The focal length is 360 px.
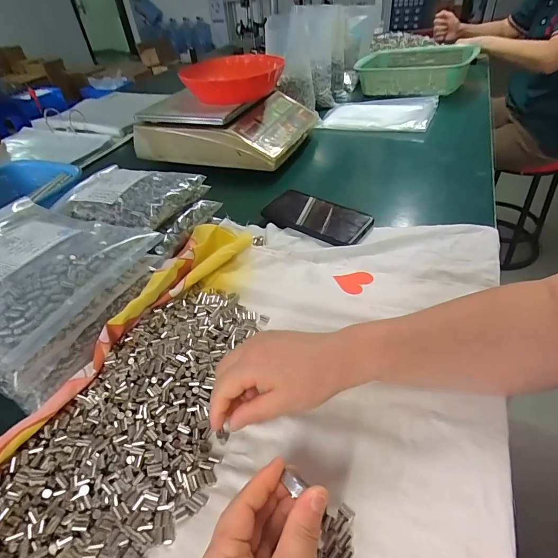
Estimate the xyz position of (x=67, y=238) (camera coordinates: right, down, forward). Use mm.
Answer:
(-222, -43, 374)

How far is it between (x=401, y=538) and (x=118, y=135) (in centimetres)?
98.9

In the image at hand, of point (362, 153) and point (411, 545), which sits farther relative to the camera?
point (362, 153)

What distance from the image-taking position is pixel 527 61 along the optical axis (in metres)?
0.95

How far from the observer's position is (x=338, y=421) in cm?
30.5

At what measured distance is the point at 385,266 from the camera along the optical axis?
44.6cm

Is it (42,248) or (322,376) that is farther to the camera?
(42,248)

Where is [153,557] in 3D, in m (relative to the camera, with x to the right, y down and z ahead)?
(-0.088, 0.195, 0.249)

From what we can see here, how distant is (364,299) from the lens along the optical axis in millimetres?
413

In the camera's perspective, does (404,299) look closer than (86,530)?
No

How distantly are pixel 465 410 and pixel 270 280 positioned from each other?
25.0 cm

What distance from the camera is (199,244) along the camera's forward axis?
0.46 m

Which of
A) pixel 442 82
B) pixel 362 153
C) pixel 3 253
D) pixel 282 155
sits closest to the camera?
pixel 3 253

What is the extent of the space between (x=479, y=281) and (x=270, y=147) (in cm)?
44.1

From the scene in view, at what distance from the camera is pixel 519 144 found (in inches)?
47.18

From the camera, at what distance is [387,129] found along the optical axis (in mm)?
796

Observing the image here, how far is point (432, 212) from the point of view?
545mm

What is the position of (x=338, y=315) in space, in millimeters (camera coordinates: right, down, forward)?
(67, 41, 399)

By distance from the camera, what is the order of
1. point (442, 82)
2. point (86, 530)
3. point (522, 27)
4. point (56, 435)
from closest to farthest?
point (86, 530) → point (56, 435) → point (442, 82) → point (522, 27)

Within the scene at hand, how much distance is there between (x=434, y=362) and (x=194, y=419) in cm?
21.0

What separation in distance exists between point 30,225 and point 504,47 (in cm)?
118.5

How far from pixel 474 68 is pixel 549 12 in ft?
0.96

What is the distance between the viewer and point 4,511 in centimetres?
26.4
